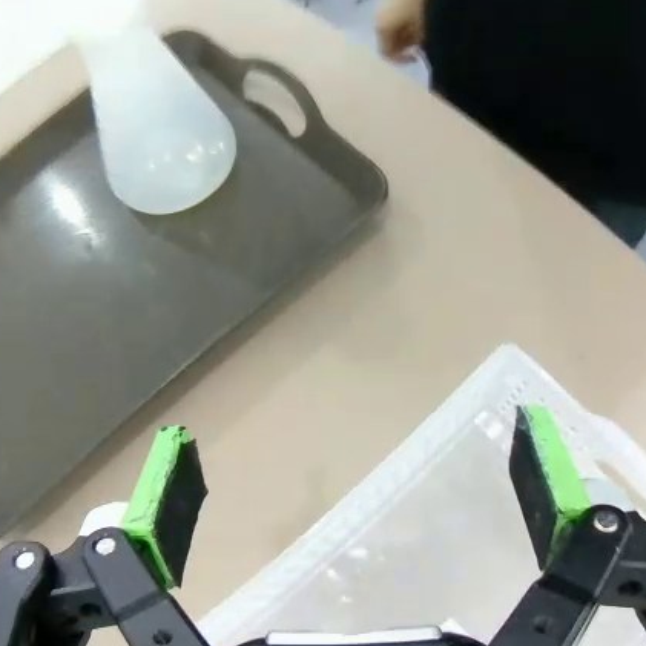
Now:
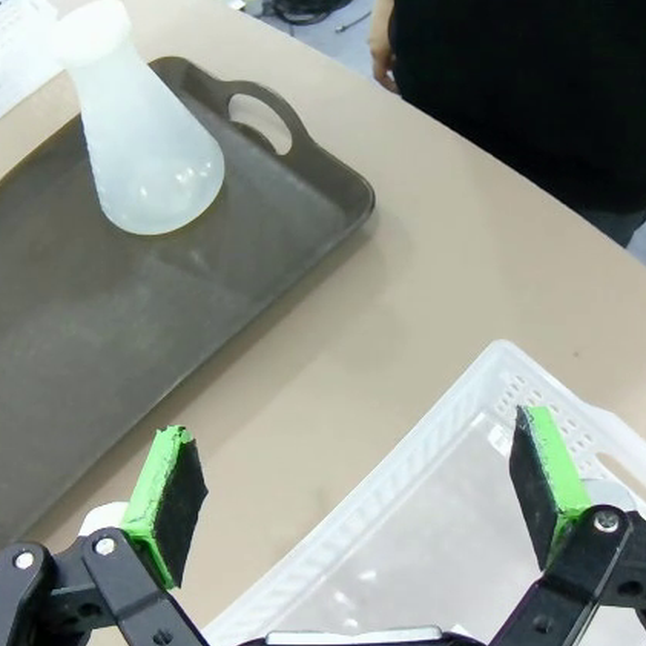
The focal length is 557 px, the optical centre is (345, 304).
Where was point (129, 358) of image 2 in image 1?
[134, 339]
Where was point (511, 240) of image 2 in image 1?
[523, 236]
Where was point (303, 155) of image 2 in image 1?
[316, 139]
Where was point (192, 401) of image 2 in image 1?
[196, 386]
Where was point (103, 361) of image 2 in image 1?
[107, 341]
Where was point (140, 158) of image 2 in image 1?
[151, 138]
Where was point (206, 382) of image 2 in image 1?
[211, 367]
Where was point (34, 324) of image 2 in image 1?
[38, 301]
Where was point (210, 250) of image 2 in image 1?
[220, 233]
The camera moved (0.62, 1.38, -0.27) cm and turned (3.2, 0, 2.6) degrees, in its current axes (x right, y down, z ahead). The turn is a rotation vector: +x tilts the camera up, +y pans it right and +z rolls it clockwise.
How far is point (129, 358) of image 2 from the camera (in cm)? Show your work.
In image 1: (134, 339)
Lens distortion: too large to triangulate
Depth by eye ~ 37.0 cm
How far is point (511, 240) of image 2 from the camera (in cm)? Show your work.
In image 1: (523, 236)
Lens distortion: too large to triangulate
Depth by eye ~ 39.2 cm
